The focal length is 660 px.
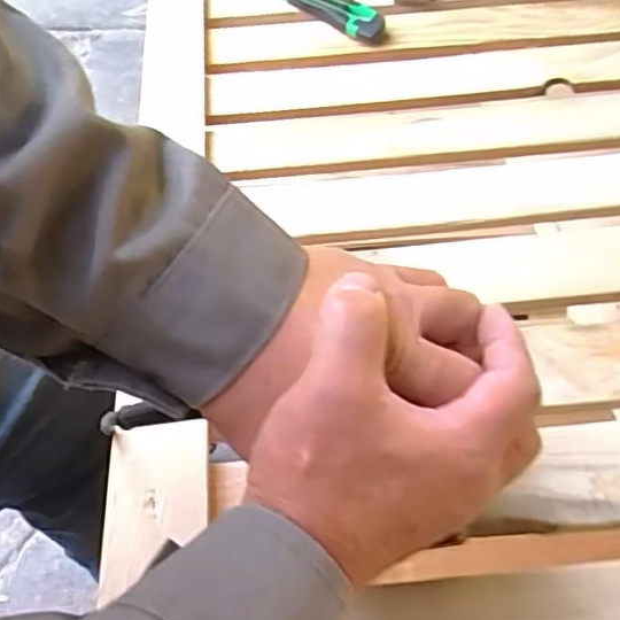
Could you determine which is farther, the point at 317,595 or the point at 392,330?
the point at 392,330

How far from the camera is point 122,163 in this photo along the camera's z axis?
0.788 ft

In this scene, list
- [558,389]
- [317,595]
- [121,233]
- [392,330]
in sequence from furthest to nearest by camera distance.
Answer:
[558,389], [392,330], [121,233], [317,595]

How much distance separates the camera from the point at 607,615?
0.366 meters

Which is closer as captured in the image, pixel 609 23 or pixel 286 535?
pixel 286 535

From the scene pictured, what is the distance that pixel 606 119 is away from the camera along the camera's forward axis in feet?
1.985

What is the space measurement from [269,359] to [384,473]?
6.2 cm

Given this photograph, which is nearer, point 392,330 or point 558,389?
point 392,330

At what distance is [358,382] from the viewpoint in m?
0.240

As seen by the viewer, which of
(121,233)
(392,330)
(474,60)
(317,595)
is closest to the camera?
(317,595)

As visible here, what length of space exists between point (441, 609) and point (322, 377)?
0.634 feet

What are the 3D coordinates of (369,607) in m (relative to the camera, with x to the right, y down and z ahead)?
(0.030, 0.155, 0.364)

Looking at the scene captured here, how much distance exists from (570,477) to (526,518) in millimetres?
38

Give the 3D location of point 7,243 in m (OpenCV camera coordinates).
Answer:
(-0.110, -0.024, 0.233)

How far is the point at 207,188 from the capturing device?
271 millimetres

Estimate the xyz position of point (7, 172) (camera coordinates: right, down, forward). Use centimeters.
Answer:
(-10.5, -4.8, 22.1)

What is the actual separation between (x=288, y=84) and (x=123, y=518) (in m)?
0.443

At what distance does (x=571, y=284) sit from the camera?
492 millimetres

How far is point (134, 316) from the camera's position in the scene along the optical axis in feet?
0.840

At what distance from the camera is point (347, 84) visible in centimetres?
64.7

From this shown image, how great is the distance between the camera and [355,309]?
0.251 metres

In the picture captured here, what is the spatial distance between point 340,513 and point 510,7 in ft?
2.192
